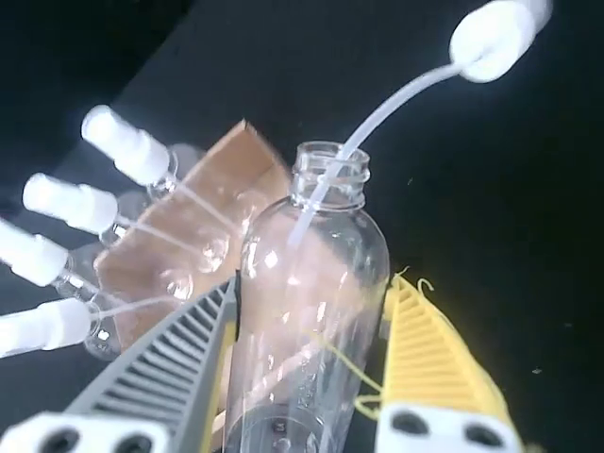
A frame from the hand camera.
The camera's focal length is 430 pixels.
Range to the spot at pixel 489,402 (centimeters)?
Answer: 7.9
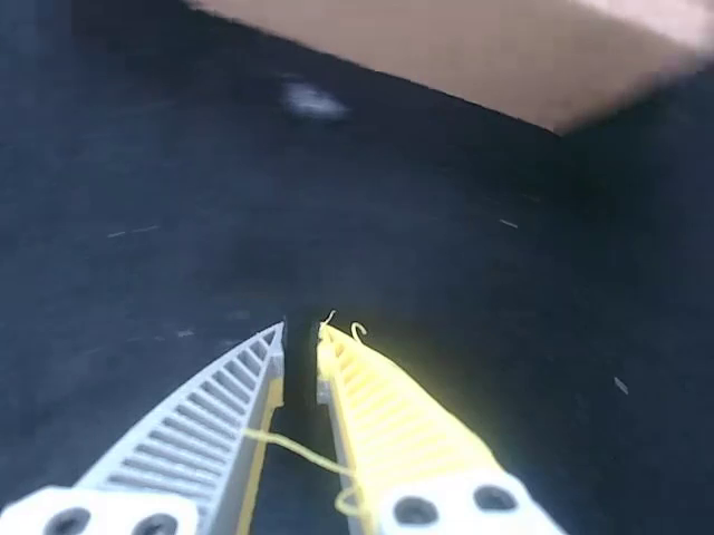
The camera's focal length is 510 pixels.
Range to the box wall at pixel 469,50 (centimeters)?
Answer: 12.8
